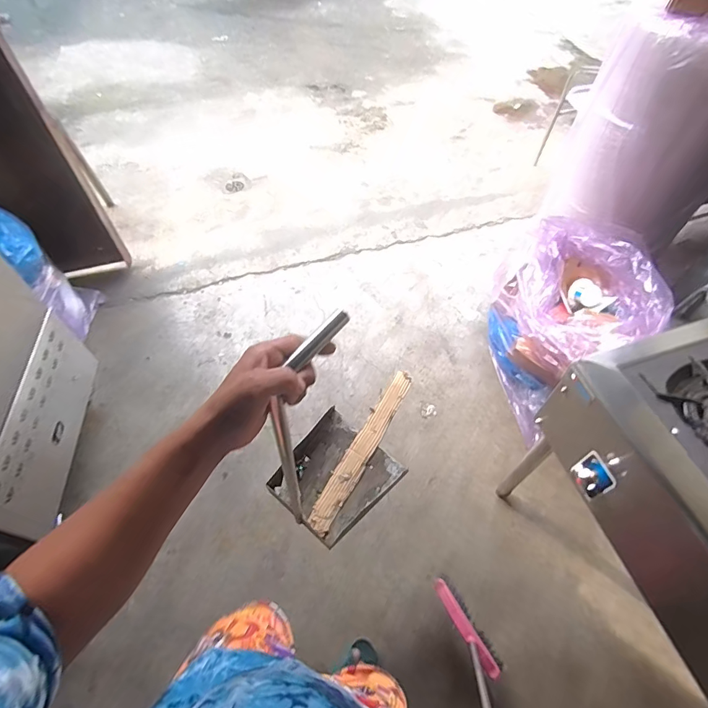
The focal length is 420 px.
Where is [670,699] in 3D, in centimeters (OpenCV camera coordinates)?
(92.3, 100.8, 122.0)

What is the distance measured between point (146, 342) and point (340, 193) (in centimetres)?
141.6

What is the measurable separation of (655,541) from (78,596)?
4.084ft

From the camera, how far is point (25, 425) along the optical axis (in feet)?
4.060

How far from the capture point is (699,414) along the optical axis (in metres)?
0.831

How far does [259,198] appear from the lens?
254.3 cm

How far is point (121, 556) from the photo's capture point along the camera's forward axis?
1.167 ft

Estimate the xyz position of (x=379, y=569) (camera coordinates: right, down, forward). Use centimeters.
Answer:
(8.5, 72.7, 141.2)

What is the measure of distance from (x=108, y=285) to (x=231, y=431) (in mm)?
2127

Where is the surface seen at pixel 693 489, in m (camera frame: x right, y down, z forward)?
(0.603, 0.240, 0.744)

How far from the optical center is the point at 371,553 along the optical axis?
1433 mm

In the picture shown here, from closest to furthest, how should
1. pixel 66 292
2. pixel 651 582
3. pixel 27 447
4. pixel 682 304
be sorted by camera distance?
pixel 651 582
pixel 27 447
pixel 682 304
pixel 66 292

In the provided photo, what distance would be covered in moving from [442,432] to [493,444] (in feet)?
0.669

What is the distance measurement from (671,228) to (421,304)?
1136 millimetres

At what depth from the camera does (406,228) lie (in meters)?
2.359

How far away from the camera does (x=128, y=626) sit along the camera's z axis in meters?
1.297

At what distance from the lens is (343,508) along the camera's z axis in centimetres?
102.8

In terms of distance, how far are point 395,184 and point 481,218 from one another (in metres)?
0.609

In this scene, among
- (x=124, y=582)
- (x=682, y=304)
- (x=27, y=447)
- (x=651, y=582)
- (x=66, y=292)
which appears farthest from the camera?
(x=66, y=292)

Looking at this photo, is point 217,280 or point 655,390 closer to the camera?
point 655,390

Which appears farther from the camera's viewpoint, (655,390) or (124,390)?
(124,390)

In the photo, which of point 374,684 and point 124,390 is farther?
point 124,390

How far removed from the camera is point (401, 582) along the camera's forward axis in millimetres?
1386
